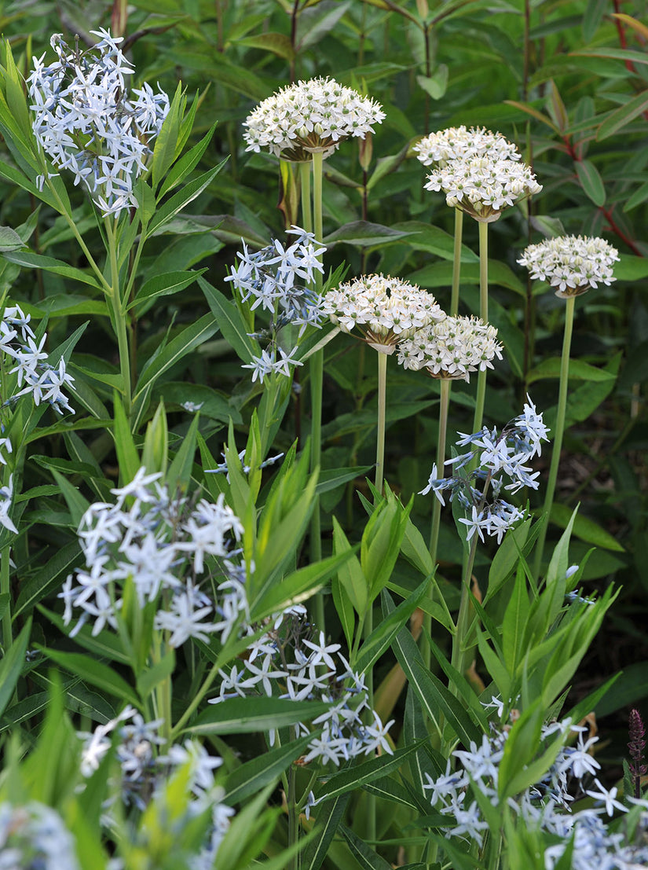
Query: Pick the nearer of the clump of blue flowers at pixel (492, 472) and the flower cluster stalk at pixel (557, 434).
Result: The clump of blue flowers.
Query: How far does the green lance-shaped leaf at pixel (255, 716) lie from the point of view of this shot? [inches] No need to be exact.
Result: 24 in.
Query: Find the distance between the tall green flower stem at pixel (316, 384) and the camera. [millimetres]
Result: 825 mm.
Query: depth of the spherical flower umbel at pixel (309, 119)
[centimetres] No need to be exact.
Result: 76 cm.
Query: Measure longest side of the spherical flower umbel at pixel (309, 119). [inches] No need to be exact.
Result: 3 in.
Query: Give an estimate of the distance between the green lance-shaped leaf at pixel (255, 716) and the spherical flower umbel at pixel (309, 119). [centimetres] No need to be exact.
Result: 33 cm.
